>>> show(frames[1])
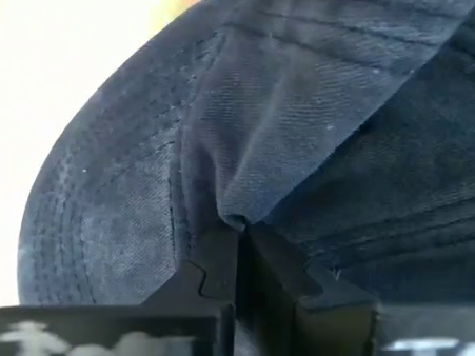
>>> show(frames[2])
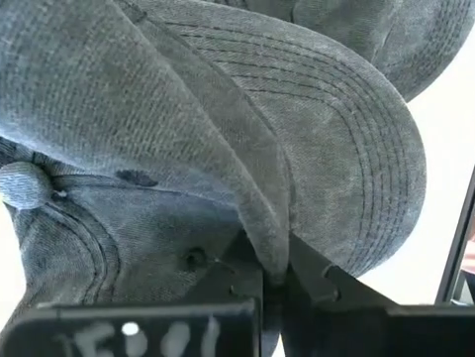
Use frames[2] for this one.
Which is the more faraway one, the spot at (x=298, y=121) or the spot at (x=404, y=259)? spot at (x=404, y=259)
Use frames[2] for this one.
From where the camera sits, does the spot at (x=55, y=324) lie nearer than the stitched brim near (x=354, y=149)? yes
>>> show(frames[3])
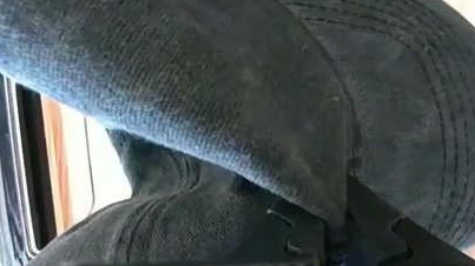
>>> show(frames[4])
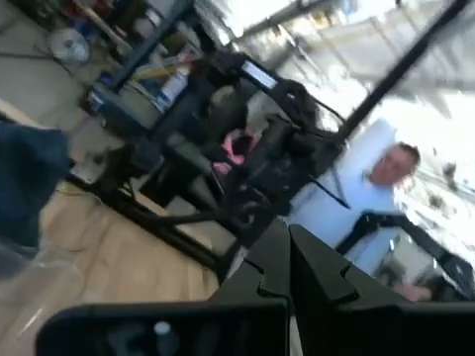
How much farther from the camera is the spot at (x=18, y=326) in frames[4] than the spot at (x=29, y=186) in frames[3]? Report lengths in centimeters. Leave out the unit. 5.0
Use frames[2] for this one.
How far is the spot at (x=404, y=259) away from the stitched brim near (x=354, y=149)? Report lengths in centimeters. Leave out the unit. 16.6
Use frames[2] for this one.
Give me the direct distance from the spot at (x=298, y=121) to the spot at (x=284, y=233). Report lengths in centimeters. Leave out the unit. 4.3
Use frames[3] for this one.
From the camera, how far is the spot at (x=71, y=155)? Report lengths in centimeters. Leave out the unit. 30.4
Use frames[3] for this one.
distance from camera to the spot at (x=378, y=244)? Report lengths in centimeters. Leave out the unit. 6.3
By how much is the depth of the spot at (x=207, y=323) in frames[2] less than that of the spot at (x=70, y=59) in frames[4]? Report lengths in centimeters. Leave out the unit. 354.6
